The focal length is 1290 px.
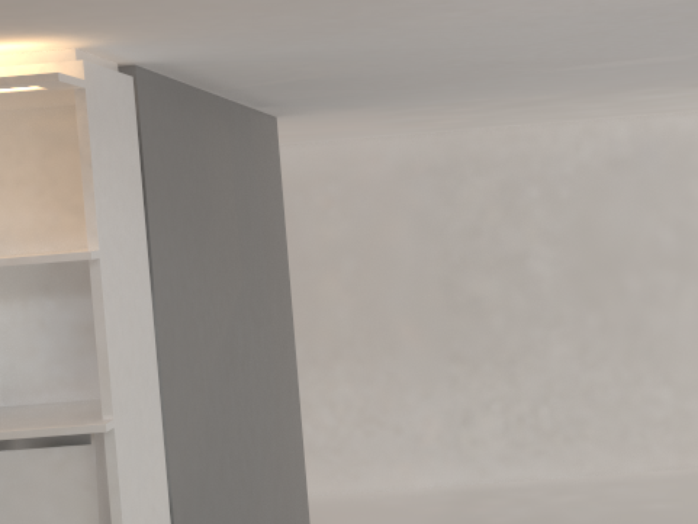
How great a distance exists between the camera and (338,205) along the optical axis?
21.8 ft

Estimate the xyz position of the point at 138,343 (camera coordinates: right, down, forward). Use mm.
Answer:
(-439, 170, 2755)

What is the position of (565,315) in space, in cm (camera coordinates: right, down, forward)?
(111, 28, 655)

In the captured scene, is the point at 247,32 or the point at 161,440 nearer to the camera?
the point at 247,32

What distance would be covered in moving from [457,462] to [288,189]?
166 cm

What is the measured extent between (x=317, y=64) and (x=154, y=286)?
26.5 inches

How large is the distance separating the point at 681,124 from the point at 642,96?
1492 millimetres

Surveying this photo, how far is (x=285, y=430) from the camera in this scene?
4427 mm

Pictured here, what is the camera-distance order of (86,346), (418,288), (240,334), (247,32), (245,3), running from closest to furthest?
(245,3) < (247,32) < (86,346) < (240,334) < (418,288)

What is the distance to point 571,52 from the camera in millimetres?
3253

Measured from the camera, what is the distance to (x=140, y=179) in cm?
286

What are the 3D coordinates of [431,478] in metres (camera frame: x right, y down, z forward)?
(0.43, 1.12, 6.67)

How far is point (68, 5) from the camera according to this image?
2.06 m

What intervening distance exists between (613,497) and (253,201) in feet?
9.22

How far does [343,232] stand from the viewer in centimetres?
666

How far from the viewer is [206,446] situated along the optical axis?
10.8ft

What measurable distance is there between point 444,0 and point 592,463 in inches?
185

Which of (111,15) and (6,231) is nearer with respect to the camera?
(111,15)

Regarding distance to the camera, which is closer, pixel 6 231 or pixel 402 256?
pixel 6 231

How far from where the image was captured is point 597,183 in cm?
650

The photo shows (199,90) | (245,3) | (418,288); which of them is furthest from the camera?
(418,288)

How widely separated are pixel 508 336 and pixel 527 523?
3.76 ft

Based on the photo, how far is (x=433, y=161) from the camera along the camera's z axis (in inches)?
259
